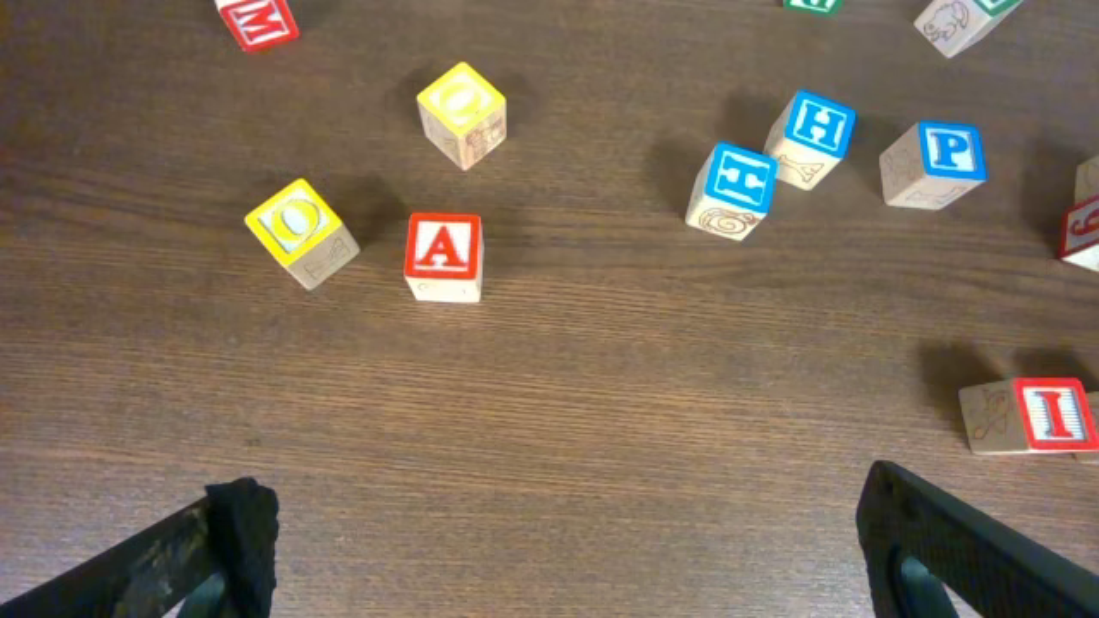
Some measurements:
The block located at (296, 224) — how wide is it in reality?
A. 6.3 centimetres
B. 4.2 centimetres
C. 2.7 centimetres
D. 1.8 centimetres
B. 4.2 centimetres
